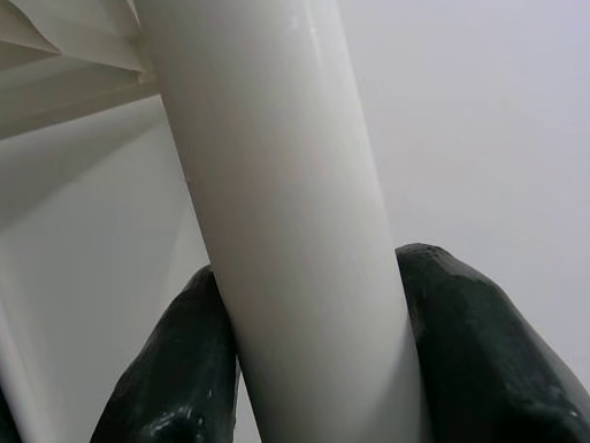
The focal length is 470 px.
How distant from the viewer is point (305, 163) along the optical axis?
0.218 feet

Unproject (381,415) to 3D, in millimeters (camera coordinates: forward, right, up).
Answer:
(68, 13, -29)

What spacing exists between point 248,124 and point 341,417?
45 mm

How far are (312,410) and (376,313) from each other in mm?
18

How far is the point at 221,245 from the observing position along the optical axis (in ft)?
0.239

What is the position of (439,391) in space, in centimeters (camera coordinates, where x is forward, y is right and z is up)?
(6.7, 2.1, -2.5)

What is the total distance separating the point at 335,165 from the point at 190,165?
0.022m

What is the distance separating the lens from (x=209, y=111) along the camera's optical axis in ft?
0.221

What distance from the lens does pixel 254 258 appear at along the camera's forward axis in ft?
0.231

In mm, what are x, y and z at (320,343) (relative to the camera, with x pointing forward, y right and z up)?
(68, 4, -18)

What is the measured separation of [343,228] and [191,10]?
3.7 centimetres

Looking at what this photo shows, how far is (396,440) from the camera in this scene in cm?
6.9

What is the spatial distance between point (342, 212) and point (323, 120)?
0.53 inches

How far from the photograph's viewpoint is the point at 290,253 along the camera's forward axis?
6.8 centimetres

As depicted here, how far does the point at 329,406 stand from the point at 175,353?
2.4cm

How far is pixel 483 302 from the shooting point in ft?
0.217

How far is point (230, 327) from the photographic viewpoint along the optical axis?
0.250 feet

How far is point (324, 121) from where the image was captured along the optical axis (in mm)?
68
